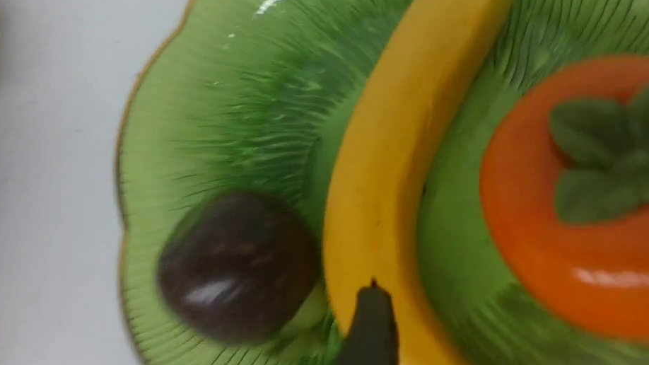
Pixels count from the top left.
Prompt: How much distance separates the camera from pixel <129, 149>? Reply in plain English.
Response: About 29.2 cm from the camera.

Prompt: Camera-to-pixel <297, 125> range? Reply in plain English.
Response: Maybe 30.1 cm.

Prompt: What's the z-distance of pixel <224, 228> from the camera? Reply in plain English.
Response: About 24.0 cm.

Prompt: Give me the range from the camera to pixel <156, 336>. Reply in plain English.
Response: Roughly 27.4 cm from the viewpoint.

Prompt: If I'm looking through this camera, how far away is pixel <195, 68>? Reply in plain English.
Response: About 29.7 cm.

